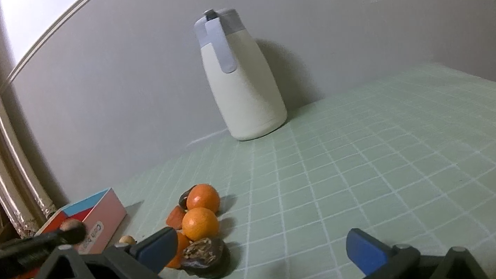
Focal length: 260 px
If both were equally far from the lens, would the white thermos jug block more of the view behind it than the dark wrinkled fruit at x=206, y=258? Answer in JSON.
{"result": "yes"}

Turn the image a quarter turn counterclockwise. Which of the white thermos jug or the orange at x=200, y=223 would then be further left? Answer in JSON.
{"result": "the white thermos jug"}

